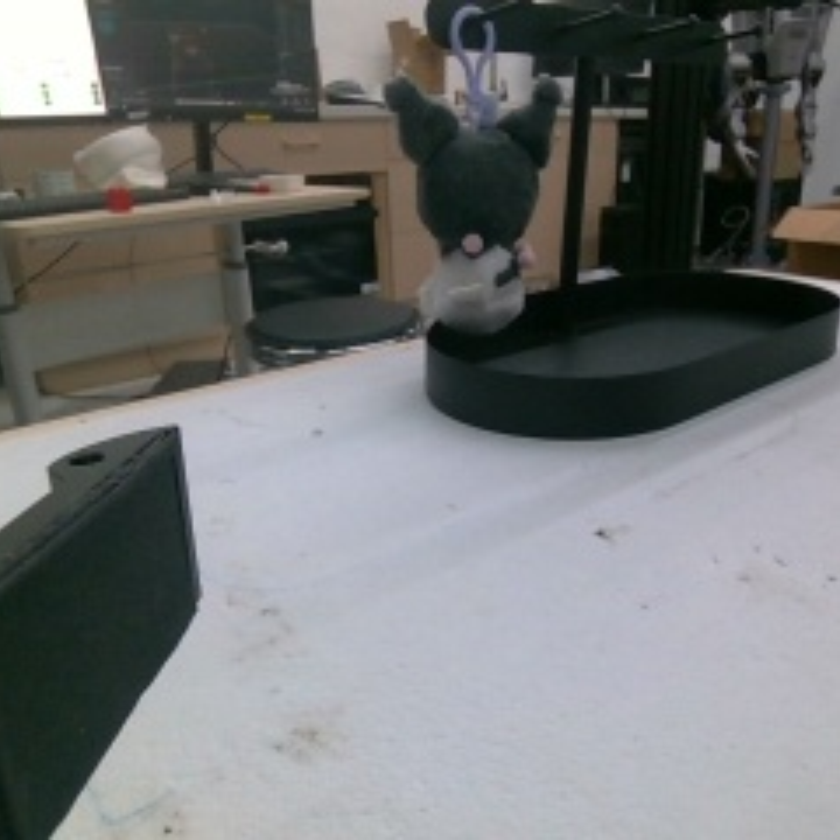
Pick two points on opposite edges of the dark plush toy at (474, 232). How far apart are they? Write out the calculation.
True size ≈ 10.0 cm
Edge pixels: (474, 127), (474, 330)
Size in pixels = 330 - 127 = 203 px
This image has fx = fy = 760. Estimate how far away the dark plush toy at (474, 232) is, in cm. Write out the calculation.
Distance = focal length * true size / size in pixels = 760 * 10.0 / 203 = 37.4 cm
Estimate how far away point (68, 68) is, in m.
1.51
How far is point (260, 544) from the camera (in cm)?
25.8
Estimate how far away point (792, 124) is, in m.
3.53
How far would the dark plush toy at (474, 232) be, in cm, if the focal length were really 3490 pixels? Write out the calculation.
Distance = focal length * true size / size in pixels = 3490 * 10.0 / 203 = 171.9 cm
